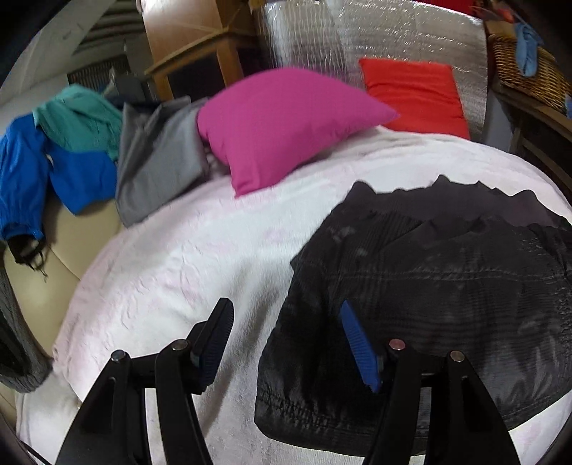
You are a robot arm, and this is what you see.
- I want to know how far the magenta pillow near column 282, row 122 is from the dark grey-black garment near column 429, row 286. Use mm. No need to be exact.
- About 362mm.
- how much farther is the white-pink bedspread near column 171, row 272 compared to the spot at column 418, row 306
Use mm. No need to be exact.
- About 162mm.
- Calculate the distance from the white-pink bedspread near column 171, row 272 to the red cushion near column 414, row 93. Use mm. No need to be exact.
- About 889mm.
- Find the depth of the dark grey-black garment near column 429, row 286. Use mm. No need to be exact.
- About 135mm.
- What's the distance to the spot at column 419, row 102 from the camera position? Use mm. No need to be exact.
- About 533mm.
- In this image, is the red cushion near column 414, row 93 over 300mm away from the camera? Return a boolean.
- True
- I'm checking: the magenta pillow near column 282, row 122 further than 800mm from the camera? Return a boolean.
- False
